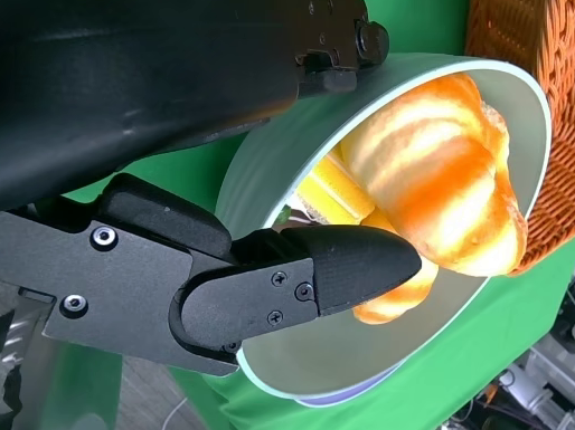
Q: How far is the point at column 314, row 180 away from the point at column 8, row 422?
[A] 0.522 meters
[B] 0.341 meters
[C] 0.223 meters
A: [B]
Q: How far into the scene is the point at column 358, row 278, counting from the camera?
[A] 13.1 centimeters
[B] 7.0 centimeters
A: [A]
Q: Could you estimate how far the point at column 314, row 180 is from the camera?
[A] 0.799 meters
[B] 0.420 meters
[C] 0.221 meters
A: [C]
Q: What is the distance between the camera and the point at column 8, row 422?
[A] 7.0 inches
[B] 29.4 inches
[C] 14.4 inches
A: [C]
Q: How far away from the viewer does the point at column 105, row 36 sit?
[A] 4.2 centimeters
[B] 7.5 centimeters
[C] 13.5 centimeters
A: [B]
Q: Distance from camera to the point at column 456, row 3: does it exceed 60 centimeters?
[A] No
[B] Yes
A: [A]
